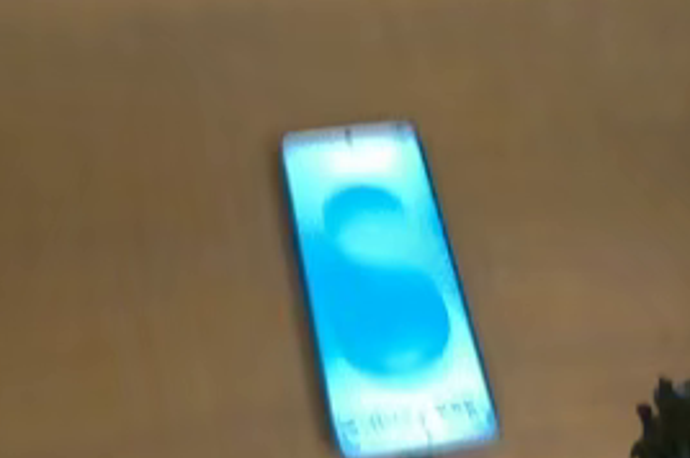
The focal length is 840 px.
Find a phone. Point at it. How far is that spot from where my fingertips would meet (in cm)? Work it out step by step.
Where the fingertips would meet: pixel (271, 419), depth ~ 9.5 cm
Phone: pixel (400, 364), depth ~ 38.4 cm
Forward = object depth - fingertip depth = 38.4 - 9.5 = 28.9 cm
Right of the fingertips ~ 5.6 cm
Down from the fingertips ~ 7.7 cm
Total distance = sqrt(forward**2 + right**2 + down**2) = sqrt(28.9**2 + 5.6**2 + 7.7**2) = 30.4 cm
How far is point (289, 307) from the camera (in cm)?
40.0
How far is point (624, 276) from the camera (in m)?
0.426
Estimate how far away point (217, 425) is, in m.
0.368
